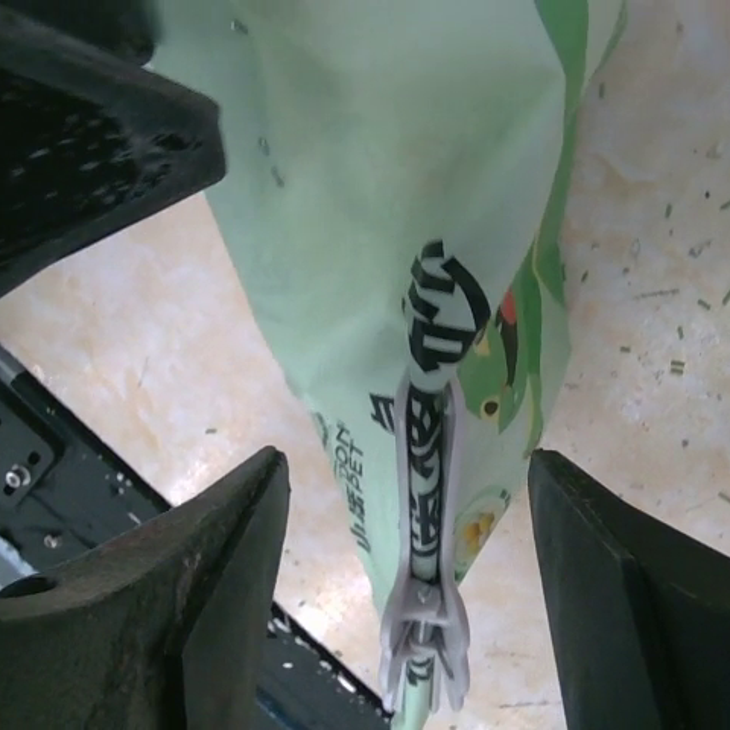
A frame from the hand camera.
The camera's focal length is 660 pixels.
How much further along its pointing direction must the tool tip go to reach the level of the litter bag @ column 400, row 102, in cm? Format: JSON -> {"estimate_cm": 2.8}
